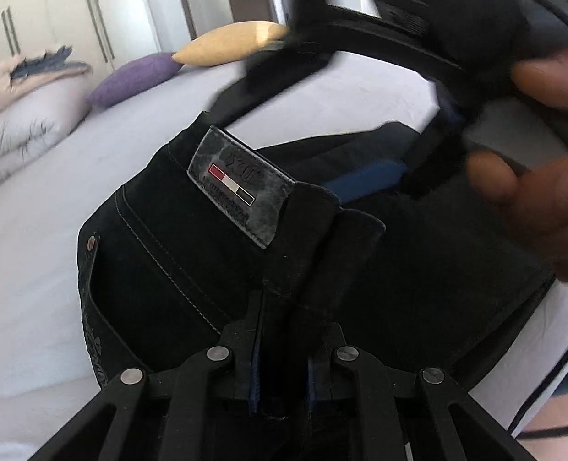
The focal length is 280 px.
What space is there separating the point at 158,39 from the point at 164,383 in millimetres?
2807

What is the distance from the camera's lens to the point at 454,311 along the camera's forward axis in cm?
11.7

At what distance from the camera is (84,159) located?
0.451 meters

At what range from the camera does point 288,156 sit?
0.237 metres

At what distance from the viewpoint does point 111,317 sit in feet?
0.423

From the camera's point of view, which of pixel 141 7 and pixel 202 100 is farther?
pixel 141 7

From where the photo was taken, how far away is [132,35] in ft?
5.689

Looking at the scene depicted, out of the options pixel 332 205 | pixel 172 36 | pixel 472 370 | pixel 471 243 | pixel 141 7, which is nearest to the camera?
pixel 332 205

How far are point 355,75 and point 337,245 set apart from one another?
1.566ft

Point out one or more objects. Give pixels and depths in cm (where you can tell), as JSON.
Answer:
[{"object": "white bed sheet", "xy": [15, 297]}, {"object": "folded pale duvet", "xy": [10, 127]}, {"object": "yellow cushion", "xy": [230, 43], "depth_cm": 72.9}, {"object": "purple cushion", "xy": [134, 77], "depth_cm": 77.8}]

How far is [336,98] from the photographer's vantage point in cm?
37.5

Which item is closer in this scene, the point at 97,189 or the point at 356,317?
the point at 356,317

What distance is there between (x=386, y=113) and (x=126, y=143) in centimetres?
43.4

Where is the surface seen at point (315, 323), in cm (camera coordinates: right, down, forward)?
(0.9, 2.6, 7.7)

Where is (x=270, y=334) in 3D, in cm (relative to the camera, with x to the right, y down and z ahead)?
(-0.4, 3.1, 8.1)

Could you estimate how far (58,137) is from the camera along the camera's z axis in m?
0.707

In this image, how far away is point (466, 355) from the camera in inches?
4.18

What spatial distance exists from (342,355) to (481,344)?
92 mm
